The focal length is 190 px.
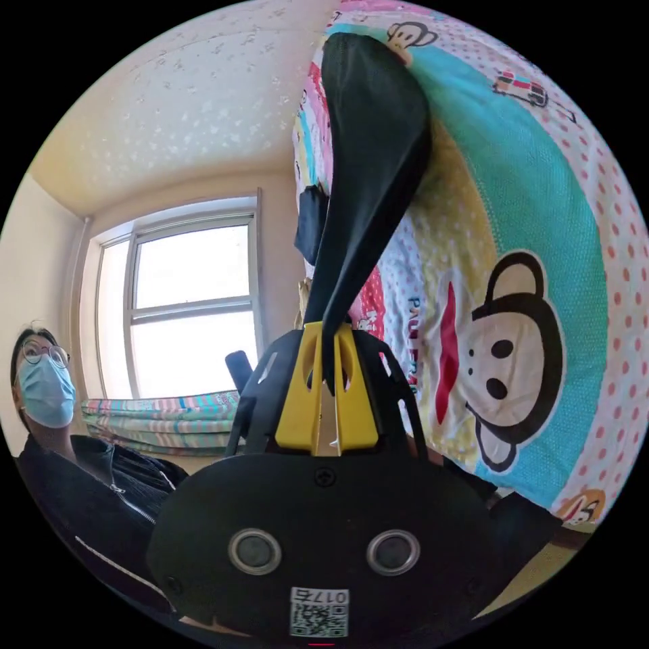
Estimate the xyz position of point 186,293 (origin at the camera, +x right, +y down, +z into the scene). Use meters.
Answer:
(-1.095, -0.287, 1.240)

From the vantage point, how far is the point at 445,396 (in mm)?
165

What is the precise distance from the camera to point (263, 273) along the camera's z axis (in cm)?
119.3

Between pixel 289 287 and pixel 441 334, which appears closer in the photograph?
pixel 441 334

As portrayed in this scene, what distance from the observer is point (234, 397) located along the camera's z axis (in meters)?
1.208

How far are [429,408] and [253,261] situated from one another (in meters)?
1.434

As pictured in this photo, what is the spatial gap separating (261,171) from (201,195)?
0.528 meters

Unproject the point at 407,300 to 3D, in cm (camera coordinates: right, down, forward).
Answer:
(10.2, -3.6, 21.6)

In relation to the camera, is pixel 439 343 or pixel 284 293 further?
pixel 284 293

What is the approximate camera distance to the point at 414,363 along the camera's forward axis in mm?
212

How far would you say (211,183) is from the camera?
107.7 centimetres

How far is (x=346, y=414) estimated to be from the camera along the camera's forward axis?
0.067 meters

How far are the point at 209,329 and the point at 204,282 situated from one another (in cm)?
37.9

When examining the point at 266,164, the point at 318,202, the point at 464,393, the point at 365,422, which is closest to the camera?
the point at 365,422

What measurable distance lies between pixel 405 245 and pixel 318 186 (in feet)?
1.806

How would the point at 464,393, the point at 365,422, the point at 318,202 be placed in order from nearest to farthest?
the point at 365,422, the point at 464,393, the point at 318,202

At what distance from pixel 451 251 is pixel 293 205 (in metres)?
1.442

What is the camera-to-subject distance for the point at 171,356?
118.5 centimetres

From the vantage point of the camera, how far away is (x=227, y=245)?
1.328 metres

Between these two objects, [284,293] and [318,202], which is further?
[284,293]

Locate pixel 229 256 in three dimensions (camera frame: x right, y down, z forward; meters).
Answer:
(-0.761, -0.589, 1.332)

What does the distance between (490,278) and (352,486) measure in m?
0.171

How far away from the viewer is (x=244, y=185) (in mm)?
1147
